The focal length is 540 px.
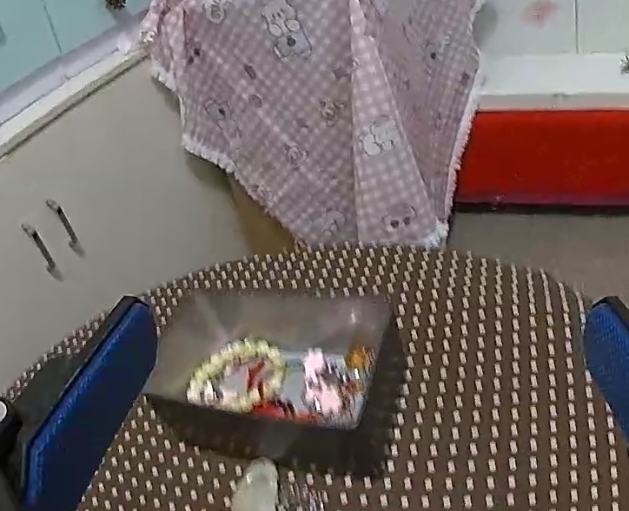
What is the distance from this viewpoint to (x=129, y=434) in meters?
0.371

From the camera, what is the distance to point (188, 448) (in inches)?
13.82

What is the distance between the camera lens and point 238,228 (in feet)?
4.641

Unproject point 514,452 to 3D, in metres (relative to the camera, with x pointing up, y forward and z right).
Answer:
(-0.121, 0.288, 0.113)

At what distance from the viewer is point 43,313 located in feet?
2.925

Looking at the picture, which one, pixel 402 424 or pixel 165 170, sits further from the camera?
pixel 165 170

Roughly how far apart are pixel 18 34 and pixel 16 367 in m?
0.611

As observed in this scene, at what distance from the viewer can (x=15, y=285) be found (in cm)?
83.1

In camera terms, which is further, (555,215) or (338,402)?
(555,215)

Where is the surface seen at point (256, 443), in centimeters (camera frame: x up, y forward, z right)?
(-11.4, 30.9, -3.6)

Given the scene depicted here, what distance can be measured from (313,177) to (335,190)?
57 millimetres

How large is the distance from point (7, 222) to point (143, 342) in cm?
84.8

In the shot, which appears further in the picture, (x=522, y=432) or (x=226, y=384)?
(x=226, y=384)

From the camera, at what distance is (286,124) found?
1085mm

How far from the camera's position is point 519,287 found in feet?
1.257

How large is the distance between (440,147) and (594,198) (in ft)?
1.568

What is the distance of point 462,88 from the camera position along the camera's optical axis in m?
1.295

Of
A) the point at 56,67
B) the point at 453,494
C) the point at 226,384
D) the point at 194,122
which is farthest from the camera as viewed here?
the point at 194,122

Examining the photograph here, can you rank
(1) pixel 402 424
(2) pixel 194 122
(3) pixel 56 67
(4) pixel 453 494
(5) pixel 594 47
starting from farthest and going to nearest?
1. (5) pixel 594 47
2. (2) pixel 194 122
3. (3) pixel 56 67
4. (1) pixel 402 424
5. (4) pixel 453 494

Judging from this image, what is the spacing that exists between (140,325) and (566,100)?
1.377 metres

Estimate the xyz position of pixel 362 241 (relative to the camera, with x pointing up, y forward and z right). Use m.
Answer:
(0.027, 1.061, 0.095)

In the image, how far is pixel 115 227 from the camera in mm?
1038

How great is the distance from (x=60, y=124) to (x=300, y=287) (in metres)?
0.674
